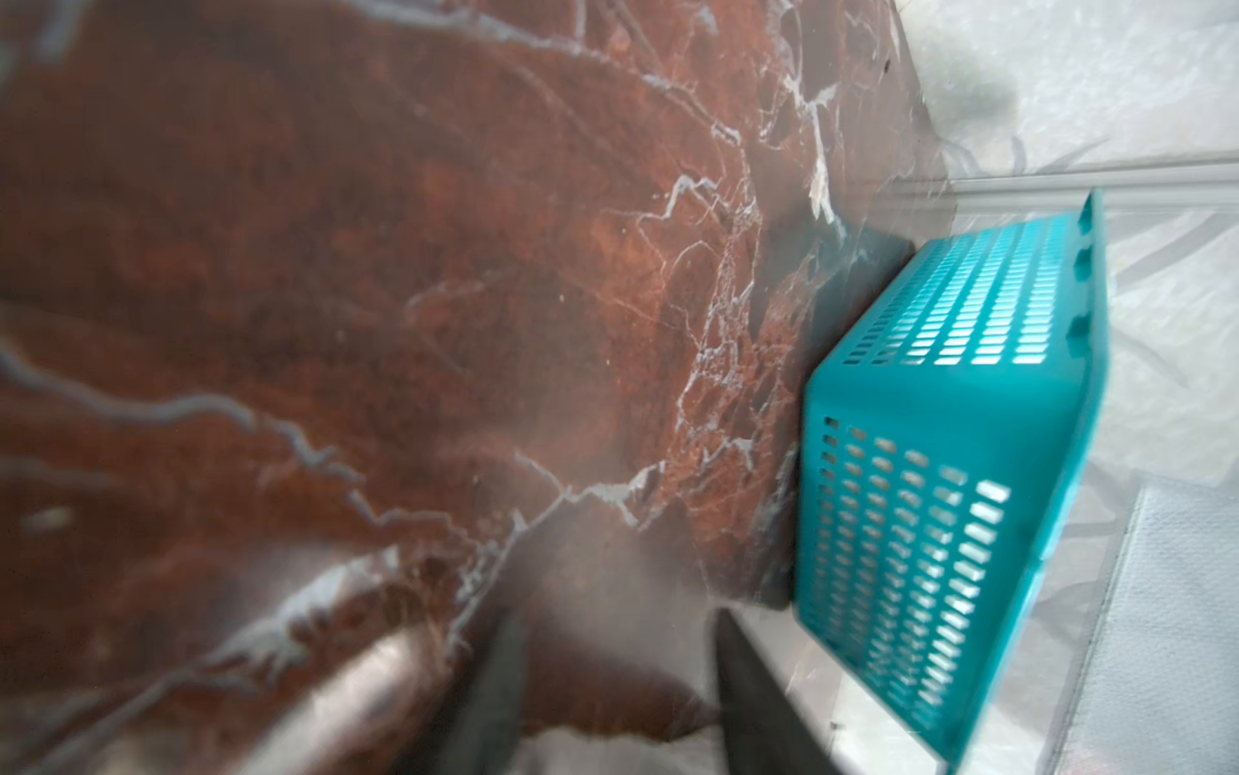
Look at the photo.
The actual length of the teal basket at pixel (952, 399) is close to 0.335 m.
